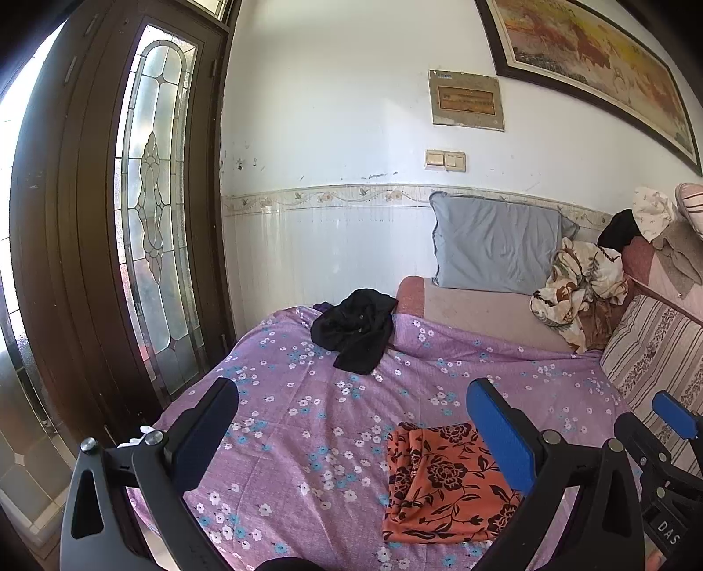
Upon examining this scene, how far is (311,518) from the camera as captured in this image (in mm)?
337

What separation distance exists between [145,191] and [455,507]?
123.8cm

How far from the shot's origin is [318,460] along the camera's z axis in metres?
0.467

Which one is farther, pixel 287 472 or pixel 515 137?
pixel 515 137

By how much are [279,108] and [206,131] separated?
36.1cm

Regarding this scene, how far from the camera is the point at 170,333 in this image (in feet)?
3.044

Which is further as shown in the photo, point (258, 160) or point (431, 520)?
point (258, 160)

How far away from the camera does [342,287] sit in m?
1.232

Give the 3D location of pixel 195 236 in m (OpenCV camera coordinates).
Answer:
(-0.681, -0.293, 1.025)

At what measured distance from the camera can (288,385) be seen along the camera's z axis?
28.14 inches

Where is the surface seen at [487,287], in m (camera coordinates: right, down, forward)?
(0.522, -0.060, 0.932)

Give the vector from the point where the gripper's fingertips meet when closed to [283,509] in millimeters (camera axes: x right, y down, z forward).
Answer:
(-113, 315, 220)

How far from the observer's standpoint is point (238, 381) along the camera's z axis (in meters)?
0.715

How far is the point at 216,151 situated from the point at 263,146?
0.752 ft

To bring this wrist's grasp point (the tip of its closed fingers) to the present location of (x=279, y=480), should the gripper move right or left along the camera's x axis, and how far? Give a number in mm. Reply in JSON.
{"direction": "left", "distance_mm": 132}

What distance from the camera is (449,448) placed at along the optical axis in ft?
1.473

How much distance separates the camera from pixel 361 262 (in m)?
1.170

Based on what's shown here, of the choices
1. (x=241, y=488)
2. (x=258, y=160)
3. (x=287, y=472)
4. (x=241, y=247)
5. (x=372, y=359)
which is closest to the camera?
(x=241, y=488)

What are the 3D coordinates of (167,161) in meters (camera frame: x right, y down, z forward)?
(-0.727, -0.563, 0.779)

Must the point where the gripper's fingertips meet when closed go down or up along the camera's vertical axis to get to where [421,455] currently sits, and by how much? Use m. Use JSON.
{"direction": "down", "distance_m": 0.239}

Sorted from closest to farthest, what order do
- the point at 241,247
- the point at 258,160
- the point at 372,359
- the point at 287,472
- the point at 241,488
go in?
the point at 241,488
the point at 287,472
the point at 372,359
the point at 258,160
the point at 241,247

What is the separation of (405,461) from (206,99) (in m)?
1.533

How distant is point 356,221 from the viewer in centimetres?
111.8

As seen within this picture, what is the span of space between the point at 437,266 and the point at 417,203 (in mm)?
277

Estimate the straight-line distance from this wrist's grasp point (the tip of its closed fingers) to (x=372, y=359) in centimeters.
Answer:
70.5

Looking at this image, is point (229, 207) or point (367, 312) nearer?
point (367, 312)

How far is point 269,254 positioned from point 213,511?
3.708 feet
